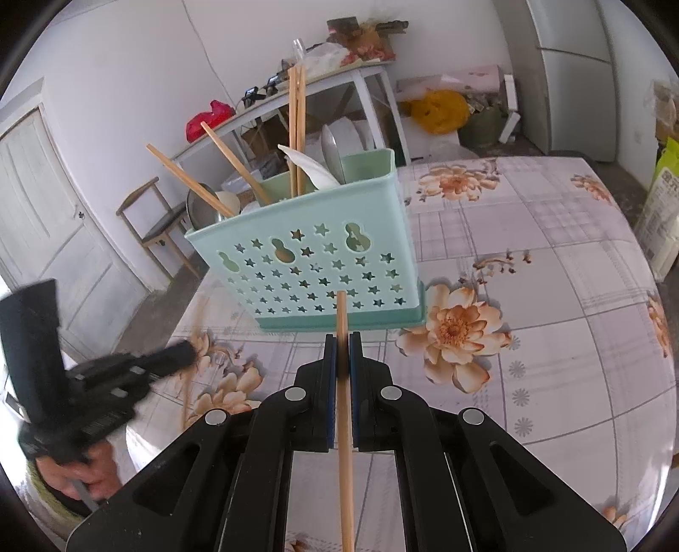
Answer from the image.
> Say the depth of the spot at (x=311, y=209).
0.158m.
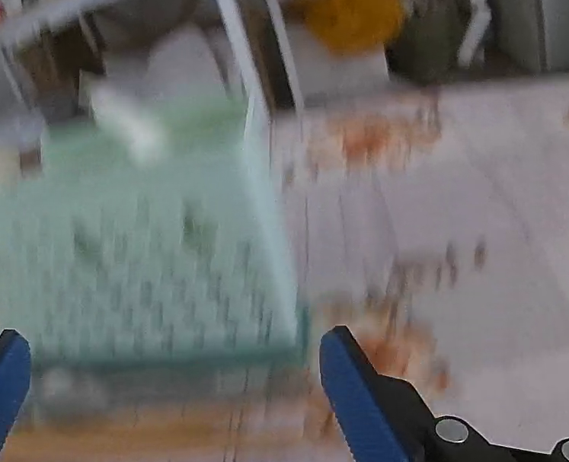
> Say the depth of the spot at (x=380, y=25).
1.554m.
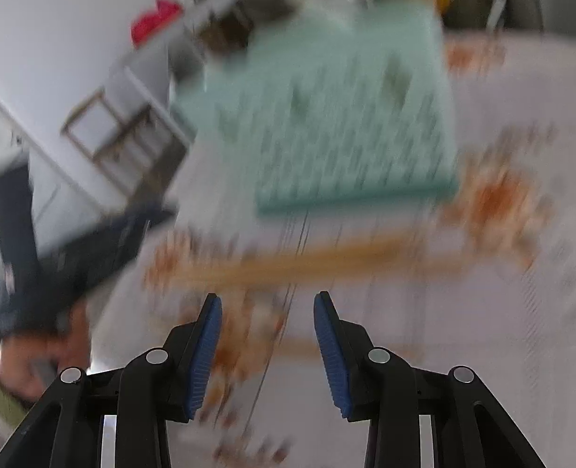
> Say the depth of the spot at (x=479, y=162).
0.209m.
